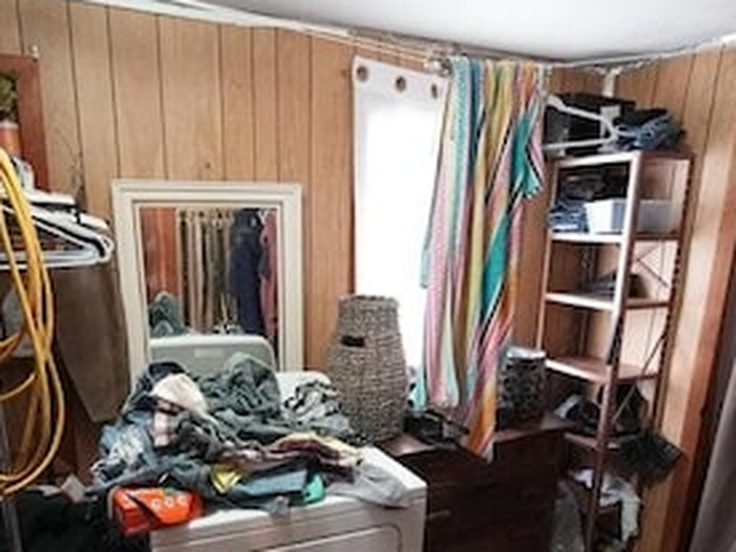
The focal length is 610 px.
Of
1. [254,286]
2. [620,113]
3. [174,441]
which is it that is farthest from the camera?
[620,113]

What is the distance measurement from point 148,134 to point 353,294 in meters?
0.93

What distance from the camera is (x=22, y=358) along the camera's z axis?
193 cm

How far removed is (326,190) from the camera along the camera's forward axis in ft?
8.12

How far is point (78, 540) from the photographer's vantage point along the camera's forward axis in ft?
4.38

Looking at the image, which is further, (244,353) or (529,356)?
(529,356)

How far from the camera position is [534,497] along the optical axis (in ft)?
8.33

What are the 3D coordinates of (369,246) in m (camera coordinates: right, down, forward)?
(-0.01, -0.09, 2.56)

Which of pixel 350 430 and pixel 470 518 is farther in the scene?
pixel 470 518

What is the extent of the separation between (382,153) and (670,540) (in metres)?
2.05

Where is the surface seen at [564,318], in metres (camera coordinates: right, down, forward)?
(0.93, 0.25, 3.10)

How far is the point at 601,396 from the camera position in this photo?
273 centimetres

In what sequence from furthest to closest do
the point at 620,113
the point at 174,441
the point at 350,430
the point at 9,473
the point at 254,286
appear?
1. the point at 620,113
2. the point at 254,286
3. the point at 350,430
4. the point at 174,441
5. the point at 9,473

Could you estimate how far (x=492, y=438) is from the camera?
237 centimetres

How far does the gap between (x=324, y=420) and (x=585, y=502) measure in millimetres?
1495

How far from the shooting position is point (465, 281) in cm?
243

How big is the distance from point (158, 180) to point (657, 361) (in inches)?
86.0

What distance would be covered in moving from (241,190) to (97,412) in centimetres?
93

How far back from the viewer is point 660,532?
8.87ft

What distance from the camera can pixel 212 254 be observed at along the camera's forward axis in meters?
2.24

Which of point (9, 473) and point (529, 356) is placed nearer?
point (9, 473)

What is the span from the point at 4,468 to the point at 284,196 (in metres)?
1.43

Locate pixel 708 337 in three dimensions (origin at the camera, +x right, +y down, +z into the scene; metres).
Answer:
(1.33, 0.28, 2.55)
